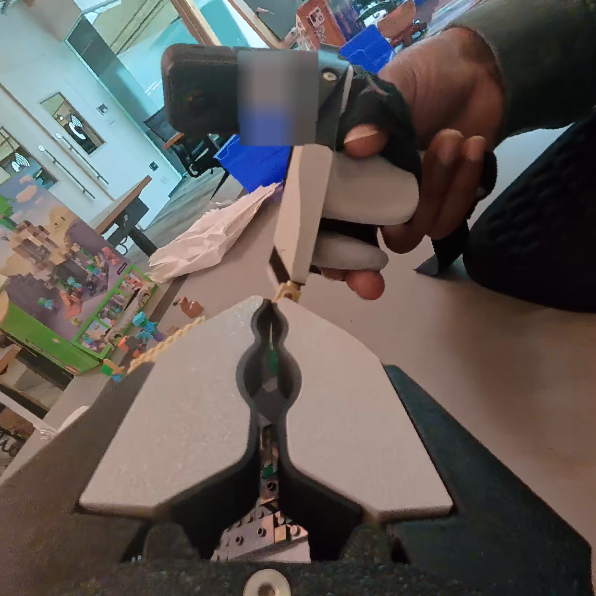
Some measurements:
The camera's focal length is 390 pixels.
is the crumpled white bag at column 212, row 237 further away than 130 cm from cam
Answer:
No
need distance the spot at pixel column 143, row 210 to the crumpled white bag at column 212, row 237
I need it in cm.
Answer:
184.0 cm
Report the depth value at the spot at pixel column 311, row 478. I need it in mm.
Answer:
66 mm
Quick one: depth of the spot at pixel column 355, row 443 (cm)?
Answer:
7.3 cm
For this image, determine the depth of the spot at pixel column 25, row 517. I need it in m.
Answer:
0.055 m
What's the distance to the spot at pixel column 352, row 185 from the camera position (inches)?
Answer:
6.7 in
